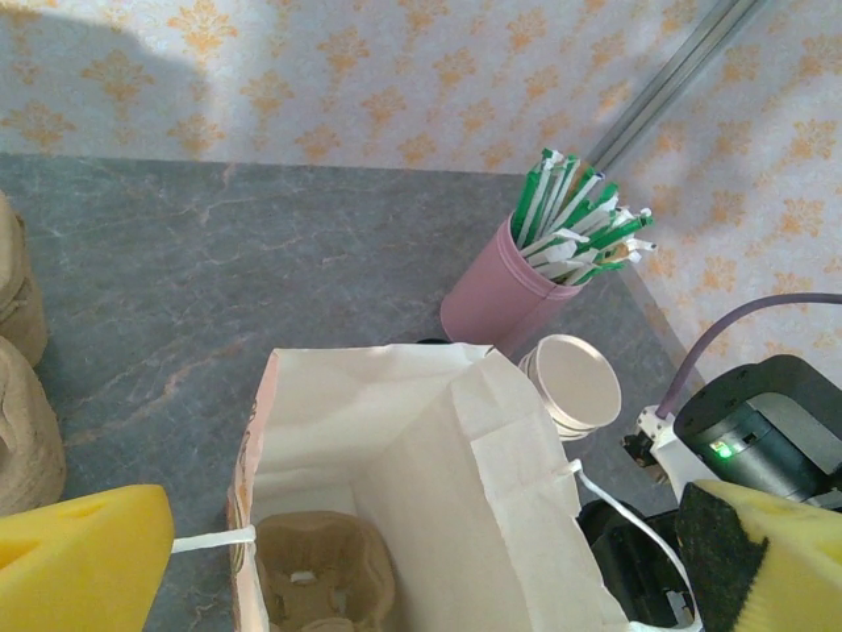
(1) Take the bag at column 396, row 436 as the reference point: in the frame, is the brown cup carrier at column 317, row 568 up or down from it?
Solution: down
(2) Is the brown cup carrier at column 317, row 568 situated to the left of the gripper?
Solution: yes
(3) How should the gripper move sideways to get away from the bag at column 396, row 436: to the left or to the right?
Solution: right
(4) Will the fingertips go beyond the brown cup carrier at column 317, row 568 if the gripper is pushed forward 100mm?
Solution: no
